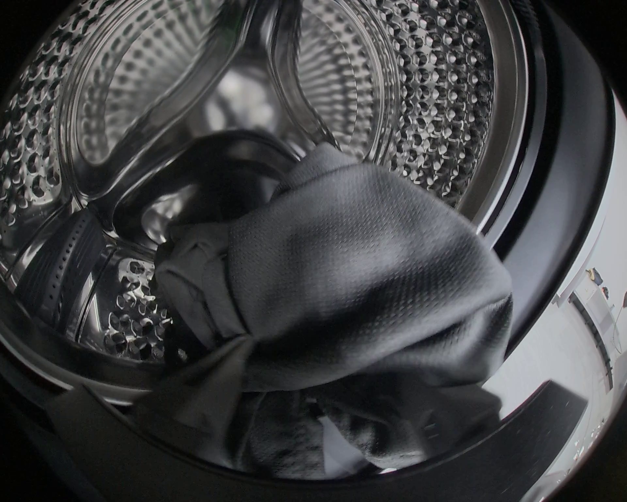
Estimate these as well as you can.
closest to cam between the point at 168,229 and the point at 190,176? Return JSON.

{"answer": "point at 190,176"}

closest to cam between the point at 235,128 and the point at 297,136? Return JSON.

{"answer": "point at 235,128"}

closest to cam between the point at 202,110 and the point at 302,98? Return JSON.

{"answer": "point at 202,110"}

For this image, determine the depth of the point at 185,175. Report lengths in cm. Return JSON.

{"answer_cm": 16.3}

